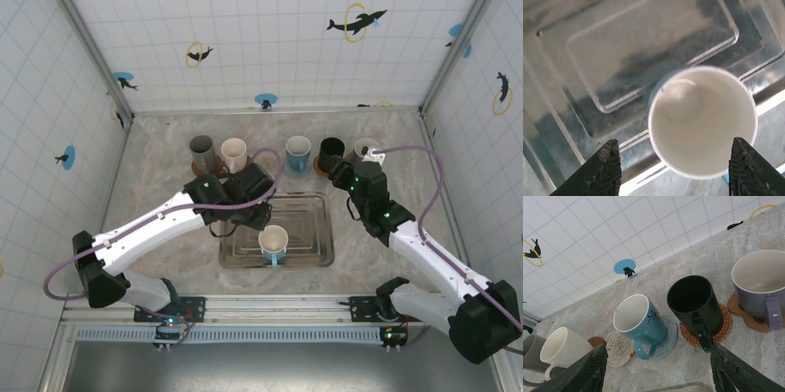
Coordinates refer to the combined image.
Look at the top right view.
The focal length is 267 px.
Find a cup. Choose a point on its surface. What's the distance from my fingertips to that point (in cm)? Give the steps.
Where the fingertips would meet: pixel (675, 152), depth ≈ 9.6 cm
Cup: pixel (703, 120), depth ≈ 27.5 cm
Forward = object depth − fingertip depth = 27.5 − 9.6 = 17.9 cm
Right of the fingertips ≈ 3.1 cm
Down from the fingertips ≈ 2.9 cm
Distance = √(forward² + right² + down²) = √(17.9² + 3.1² + 2.9²) = 18.4 cm
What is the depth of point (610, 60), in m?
0.287
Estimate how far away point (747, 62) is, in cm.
30.7
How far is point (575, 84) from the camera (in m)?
0.283
